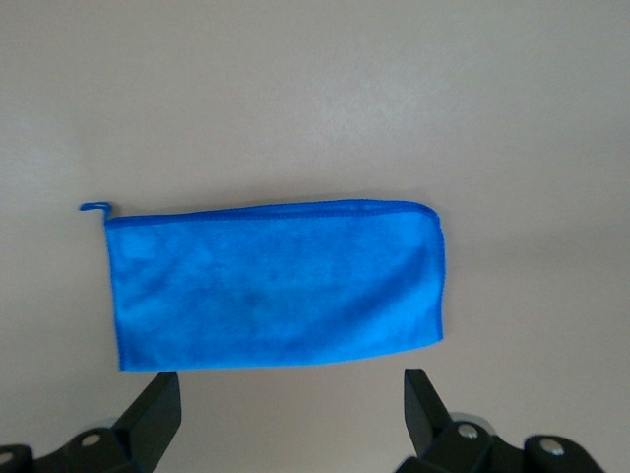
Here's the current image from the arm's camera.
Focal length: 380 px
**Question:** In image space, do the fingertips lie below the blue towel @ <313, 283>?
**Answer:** Yes.

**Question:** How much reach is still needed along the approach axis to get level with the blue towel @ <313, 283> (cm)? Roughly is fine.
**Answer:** 18 centimetres.

